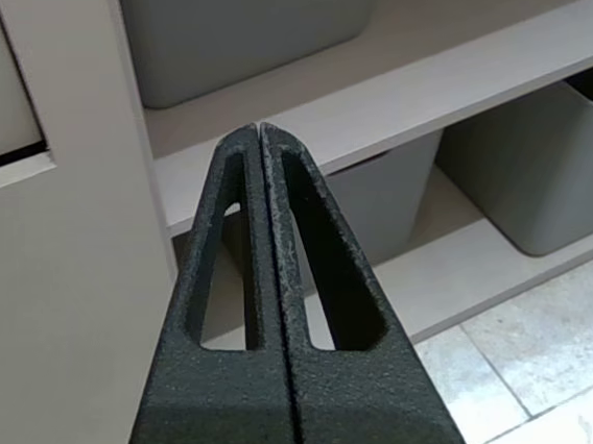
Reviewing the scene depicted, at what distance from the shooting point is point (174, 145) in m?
0.555

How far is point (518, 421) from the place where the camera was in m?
0.894

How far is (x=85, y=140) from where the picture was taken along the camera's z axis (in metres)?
0.387

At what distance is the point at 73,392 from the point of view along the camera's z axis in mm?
588

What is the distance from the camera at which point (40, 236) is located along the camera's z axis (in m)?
0.428

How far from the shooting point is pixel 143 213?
46.0cm

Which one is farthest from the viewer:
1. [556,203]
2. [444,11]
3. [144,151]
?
[556,203]

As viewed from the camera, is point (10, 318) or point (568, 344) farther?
point (568, 344)

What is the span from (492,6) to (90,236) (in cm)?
44.3

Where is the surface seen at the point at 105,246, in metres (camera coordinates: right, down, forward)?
(-0.132, 0.017, 0.466)

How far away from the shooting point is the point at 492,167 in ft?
3.106

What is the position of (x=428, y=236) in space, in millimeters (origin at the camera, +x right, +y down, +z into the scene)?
(181, 18, 1002)

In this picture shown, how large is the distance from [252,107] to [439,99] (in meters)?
0.157

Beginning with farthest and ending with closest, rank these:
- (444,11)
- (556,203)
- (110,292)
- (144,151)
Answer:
(556,203)
(444,11)
(110,292)
(144,151)

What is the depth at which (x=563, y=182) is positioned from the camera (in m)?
0.851

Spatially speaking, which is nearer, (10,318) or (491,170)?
(10,318)

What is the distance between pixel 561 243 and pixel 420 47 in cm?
46.3

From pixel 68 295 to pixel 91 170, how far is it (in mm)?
122

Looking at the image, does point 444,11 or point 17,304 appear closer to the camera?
point 17,304

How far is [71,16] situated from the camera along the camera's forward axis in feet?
1.054

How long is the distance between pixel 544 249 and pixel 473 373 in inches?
7.64

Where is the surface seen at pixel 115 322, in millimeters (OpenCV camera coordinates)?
(-145, 80, 539)

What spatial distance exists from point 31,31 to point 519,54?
1.486 feet
